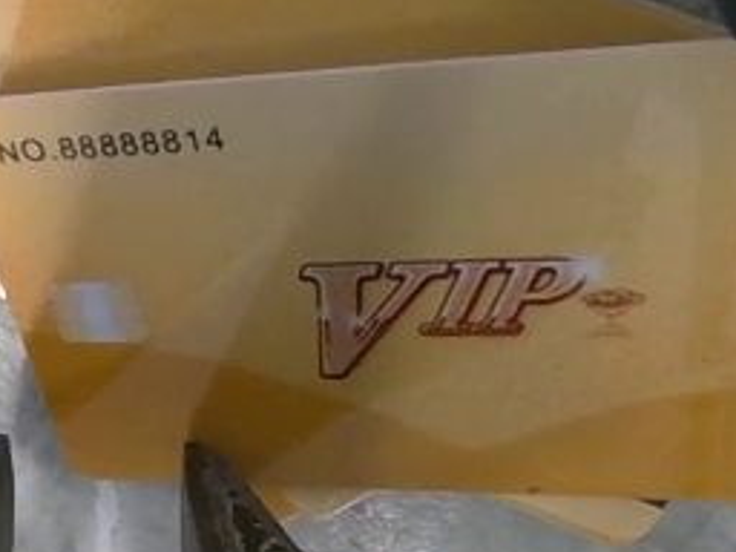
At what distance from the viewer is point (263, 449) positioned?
0.15 m

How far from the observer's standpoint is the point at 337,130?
0.13 meters

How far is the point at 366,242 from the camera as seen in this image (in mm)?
134

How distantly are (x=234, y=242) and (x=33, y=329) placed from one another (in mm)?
27

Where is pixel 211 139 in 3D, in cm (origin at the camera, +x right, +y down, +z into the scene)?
(-1.7, -1.4, 13.0)

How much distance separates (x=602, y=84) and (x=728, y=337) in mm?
31

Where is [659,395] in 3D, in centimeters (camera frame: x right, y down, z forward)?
(3.1, 1.3, 14.1)

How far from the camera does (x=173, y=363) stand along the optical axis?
0.14 m

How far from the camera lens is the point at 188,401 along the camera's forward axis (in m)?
0.14

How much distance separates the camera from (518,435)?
14.4 cm

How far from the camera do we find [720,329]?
0.452ft

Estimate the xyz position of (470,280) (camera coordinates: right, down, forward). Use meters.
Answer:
(0.010, 0.001, 0.136)

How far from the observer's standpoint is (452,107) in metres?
0.13

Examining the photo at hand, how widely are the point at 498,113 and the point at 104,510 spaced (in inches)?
2.81

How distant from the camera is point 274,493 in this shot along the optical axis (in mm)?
152
